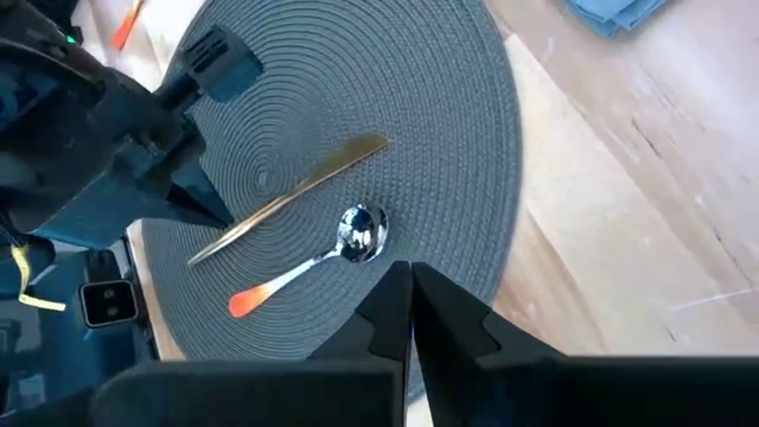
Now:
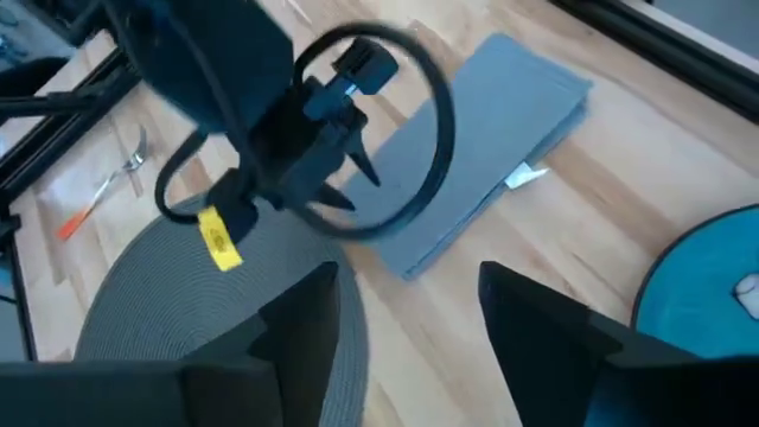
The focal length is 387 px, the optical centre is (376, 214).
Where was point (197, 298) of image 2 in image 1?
[259, 101]
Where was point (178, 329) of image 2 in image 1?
[239, 143]
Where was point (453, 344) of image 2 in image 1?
[716, 154]
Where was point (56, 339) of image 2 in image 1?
hidden
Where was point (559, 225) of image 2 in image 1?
out of view
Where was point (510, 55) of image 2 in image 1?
out of view
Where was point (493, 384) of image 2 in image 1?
out of view
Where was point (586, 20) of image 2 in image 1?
out of view
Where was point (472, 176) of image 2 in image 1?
out of view
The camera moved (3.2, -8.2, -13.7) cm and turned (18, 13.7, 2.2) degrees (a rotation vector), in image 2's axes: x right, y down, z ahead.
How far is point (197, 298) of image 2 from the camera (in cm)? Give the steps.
Same point in image 1: (259, 101)
Lens distortion: small
With the camera's turn undone = (259, 101) rotated by (-18, -13.7, -2.2) degrees = (152, 228)
Parallax in y = 228 - 298 = -70 px
Pixels from centre = 228 - 214 = 14 px
Depth = (focal length * move down - pixels from centre * move ahead) / parallax = (387 * (-8.2) - 14 * (-13.7)) / (-70) = (-3173.4 - (-191.8)) / (-70) = -2981.6 / (-70) = 42.6 cm
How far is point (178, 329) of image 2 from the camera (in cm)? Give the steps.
Same point in image 1: (239, 143)
Lens distortion: small
With the camera's turn undone = (239, 143) rotated by (-18, -13.7, -2.2) degrees = (123, 273)
Parallax in y = 273 - 329 = -56 px
Pixels from centre = 273 - 214 = 59 px
Depth = (focal length * move down - pixels from centre * move ahead) / parallax = (387 * (-8.2) - 59 * (-13.7)) / (-56) = (-3173.4 - (-808.3)) / (-56) = -2365.1 / (-56) = 42.2 cm
